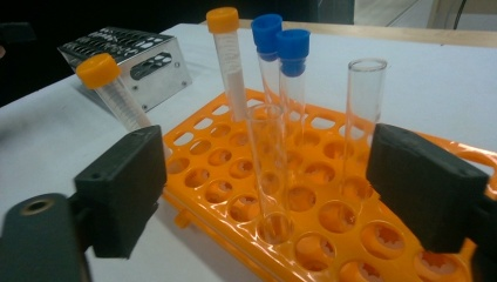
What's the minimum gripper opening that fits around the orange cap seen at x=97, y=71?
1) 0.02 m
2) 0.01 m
1) 0.02 m
